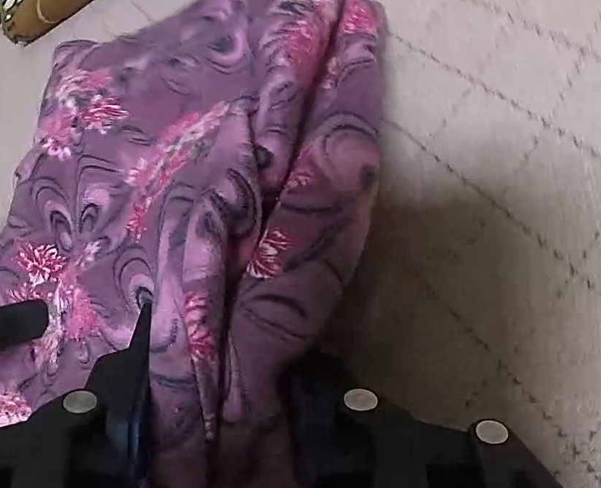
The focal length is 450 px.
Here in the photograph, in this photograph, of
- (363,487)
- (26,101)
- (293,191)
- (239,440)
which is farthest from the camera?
(26,101)

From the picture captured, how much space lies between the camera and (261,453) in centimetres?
9.4

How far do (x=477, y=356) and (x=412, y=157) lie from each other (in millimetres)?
71

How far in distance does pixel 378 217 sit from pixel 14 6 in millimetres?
569

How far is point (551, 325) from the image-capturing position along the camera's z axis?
0.374 ft

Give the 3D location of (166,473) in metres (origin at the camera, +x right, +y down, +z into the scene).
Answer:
(-0.026, 0.050, 0.083)

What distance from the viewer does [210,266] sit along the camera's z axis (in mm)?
98

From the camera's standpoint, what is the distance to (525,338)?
11.8 cm

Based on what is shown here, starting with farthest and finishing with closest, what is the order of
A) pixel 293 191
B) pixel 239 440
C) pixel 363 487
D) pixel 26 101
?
pixel 26 101 > pixel 293 191 > pixel 239 440 > pixel 363 487

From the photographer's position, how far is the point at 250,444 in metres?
0.094

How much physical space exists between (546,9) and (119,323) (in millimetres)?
191

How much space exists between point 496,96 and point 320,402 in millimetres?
118

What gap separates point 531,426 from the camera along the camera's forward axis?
4.27 inches

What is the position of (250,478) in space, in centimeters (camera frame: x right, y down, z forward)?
(-0.9, 5.4, 9.2)

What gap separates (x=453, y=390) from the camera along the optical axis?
12.4cm

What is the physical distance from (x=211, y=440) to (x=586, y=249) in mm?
112

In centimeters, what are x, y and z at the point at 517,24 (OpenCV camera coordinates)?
(8.7, -7.9, 14.2)

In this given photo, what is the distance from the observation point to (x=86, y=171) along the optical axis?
0.174 metres

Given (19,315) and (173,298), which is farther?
(19,315)

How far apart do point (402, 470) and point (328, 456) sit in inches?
0.56

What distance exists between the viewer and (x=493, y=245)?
13.1 cm

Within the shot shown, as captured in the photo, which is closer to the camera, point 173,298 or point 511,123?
point 173,298

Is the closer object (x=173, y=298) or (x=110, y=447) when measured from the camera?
(x=110, y=447)
